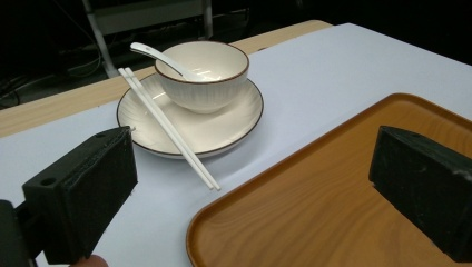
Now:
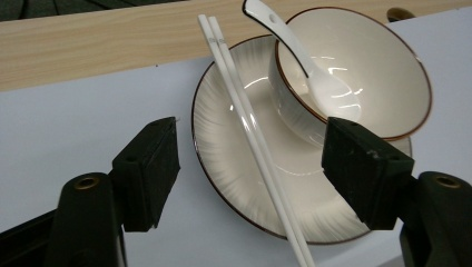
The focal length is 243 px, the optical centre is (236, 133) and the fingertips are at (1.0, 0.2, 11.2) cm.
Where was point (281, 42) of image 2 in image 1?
[156, 59]
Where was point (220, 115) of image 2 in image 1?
[141, 116]
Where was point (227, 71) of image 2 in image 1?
[138, 89]
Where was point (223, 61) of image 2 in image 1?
[134, 84]
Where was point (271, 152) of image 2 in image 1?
[175, 127]
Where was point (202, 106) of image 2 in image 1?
[125, 111]
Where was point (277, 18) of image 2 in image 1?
[152, 49]
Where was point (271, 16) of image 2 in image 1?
[147, 48]
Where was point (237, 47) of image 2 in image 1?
[145, 79]
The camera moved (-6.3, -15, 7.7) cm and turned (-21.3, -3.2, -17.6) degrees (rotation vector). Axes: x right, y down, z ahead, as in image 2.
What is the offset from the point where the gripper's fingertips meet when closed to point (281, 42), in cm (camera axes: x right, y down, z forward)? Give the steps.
Same point in image 1: (156, 59)
Lens distortion: small
Corrected for the turn = (156, 59) rotated by (21.3, 3.2, 17.6) degrees = (201, -81)
Disparity in y = -81 - 42 = -123 px
Pixels from centre = -81 - 133 = -214 px
Depth = (focal length * move down - pixels from centre * move ahead) / disparity = (243 * (-15) - (-214) * 7.7) / (-123) = (-3645 - (-1647.8)) / (-123) = -1997.2 / (-123) = 16.2 cm
Right of the camera = (x - centre x) * depth / focal length = (281 - 236) * 16.2 / 243 = 3.0 cm
Down from the camera = (y - centre y) * depth / focal length = (42 - 133) * 16.2 / 243 = -6.1 cm
From the fingertips = (right, down, depth) - fingertips = (3.0, -6.1, 16.2) - (1.0, 0.2, 11.2) = (2.0, -6.3, 5.0) cm
Between the fingers? no
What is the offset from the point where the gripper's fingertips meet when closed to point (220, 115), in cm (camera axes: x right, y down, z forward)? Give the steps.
Same point in image 1: (141, 116)
Lens distortion: small
Corrected for the turn = (141, 116) rotated by (21.3, 3.2, 17.6) degrees = (171, -10)
Disparity in y = -10 - 115 = -125 px
Pixels from centre = -10 - 133 = -143 px
Depth = (focal length * move down - pixels from centre * move ahead) / disparity = (243 * (-15) - (-143) * 7.7) / (-125) = (-3645 - (-1101.1)) / (-125) = -2543.9 / (-125) = 20.4 cm
Right of the camera = (x - centre x) * depth / focal length = (220 - 236) * 20.4 / 243 = -1.3 cm
Down from the camera = (y - centre y) * depth / focal length = (115 - 133) * 20.4 / 243 = -1.5 cm
From the fingertips = (right, down, depth) - fingertips = (-1.3, -1.5, 20.4) - (1.0, 0.2, 11.2) = (-2.3, -1.7, 9.2) cm
Between the fingers? no
